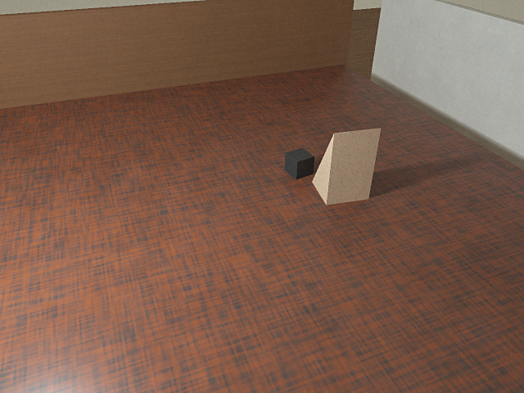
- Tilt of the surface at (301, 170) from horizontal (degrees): 90
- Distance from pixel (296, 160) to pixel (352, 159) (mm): 116
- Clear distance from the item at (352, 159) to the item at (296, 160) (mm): 19
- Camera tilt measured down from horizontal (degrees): 35
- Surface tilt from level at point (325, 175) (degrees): 89
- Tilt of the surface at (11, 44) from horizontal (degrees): 90
